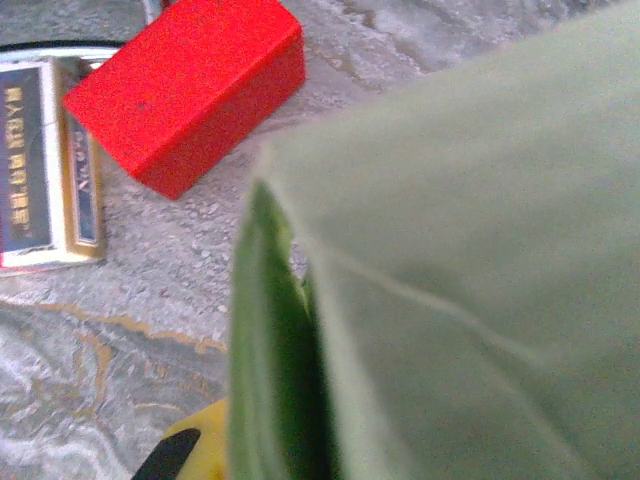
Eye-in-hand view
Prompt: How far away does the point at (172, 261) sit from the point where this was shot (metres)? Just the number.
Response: 0.124

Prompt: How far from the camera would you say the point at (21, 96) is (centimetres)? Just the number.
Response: 11.1

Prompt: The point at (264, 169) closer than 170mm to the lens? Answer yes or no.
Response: Yes

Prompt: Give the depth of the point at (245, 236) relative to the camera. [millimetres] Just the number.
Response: 125

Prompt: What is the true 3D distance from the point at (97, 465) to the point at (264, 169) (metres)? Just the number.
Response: 0.104

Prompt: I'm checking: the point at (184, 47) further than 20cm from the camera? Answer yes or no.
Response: No

